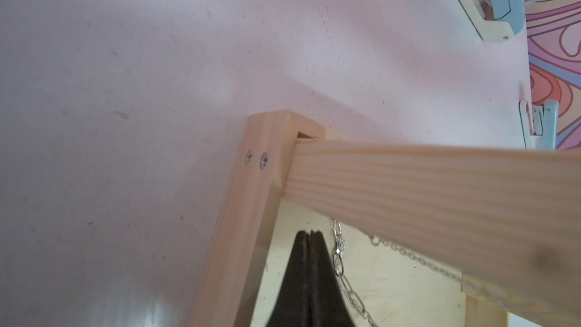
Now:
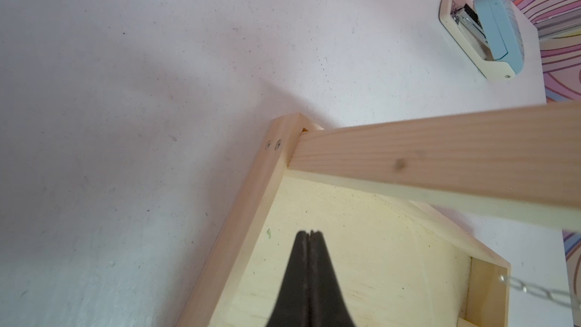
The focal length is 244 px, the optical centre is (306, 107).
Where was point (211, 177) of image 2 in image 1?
[185, 167]
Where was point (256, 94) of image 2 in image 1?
[241, 52]
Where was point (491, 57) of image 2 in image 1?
[492, 16]
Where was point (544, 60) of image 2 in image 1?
[527, 24]
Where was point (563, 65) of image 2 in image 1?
[544, 29]
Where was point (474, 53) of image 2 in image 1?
[475, 12]
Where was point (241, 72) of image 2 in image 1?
[219, 20]
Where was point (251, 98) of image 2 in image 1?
[235, 57]
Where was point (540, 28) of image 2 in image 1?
out of view
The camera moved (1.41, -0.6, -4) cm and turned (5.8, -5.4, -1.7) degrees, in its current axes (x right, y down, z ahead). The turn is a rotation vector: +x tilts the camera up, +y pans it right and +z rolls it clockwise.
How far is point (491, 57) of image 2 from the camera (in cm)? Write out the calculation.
Same point in image 1: (492, 16)
Lens distortion: small
Without the rotation = (492, 16) rotated by (-5.8, 5.4, 1.7) degrees = (527, 43)
Disparity in x = 527 - 491 = 36 px
Pixels from centre = 527 - 306 = 221 px
Depth = (focal length * move right - pixels from centre * move ahead) / disparity = (244 * 1.41 - 221 * (-4)) / 36 = (344.04 - (-884)) / 36 = 1228.04 / 36 = 34.1 cm
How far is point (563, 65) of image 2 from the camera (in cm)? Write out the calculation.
Same point in image 1: (544, 29)
Lens distortion: small
Without the rotation = (544, 29) rotated by (-5.8, 5.4, 1.7) degrees = (588, 57)
Disparity in x = 588 - 563 = 25 px
Pixels from centre = 588 - 306 = 282 px
Depth = (focal length * move right - pixels from centre * move ahead) / disparity = (244 * 1.41 - 282 * (-4)) / 25 = (344.04 - (-1128)) / 25 = 1472.04 / 25 = 58.9 cm
